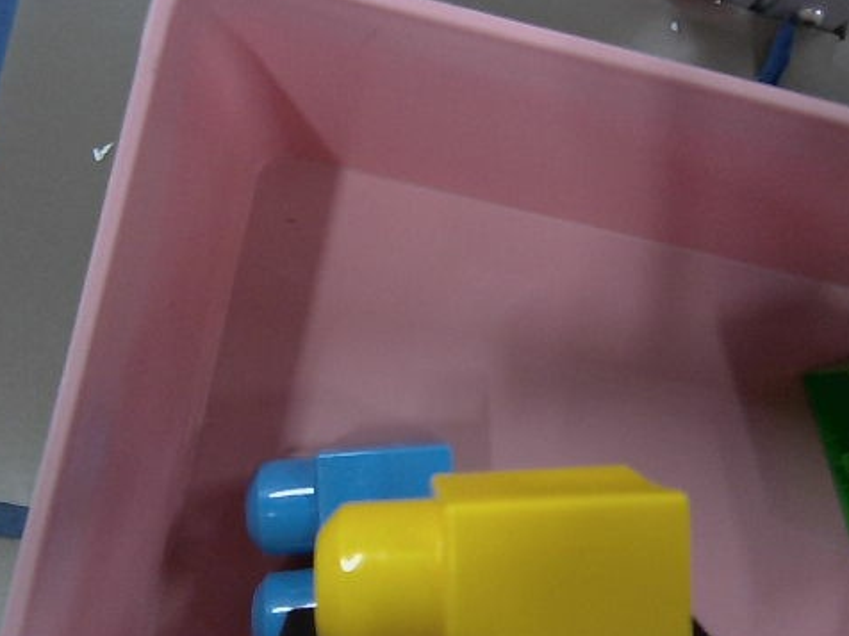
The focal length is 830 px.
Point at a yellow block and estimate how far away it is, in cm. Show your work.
Position in the image: (537, 583)
Endpoints: (316, 618), (689, 618)
Apparent size = 689 - 316 = 373 px
Actual size ≈ 6.4 cm
Distance = focal length × actual size / apparent size = 830 × 6.4 / 373 = 14.2 cm
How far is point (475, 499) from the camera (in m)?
0.14
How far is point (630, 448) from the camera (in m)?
0.27
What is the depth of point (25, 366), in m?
0.26
